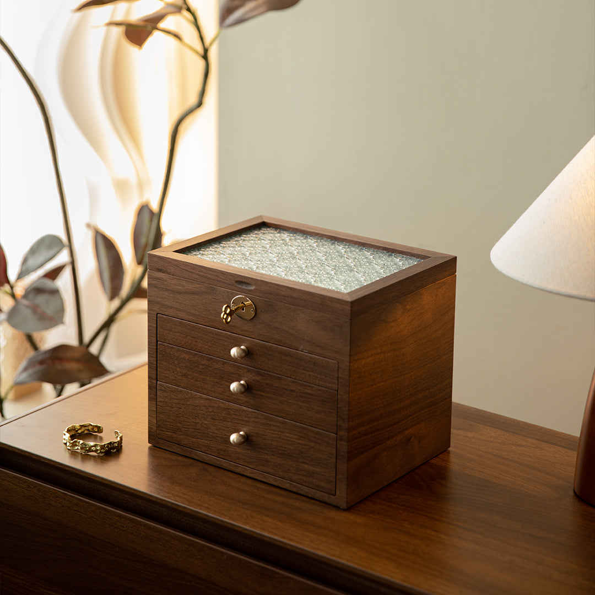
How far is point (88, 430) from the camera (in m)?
1.463
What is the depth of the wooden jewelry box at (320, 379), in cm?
138.8
